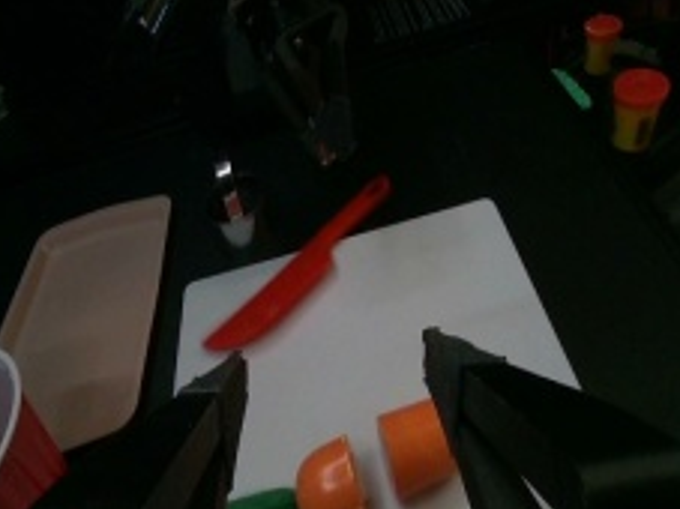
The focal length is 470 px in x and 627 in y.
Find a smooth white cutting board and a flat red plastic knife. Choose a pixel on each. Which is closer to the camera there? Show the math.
Smooth white cutting board: at (513, 291), depth ≈ 34.0 cm
Flat red plastic knife: at (298, 267), depth ≈ 38.5 cm
Compare the depths: 34.0 < 38.5
Closer to the camera: smooth white cutting board
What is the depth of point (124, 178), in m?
0.525
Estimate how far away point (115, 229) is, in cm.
47.4
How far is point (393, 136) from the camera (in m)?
0.473
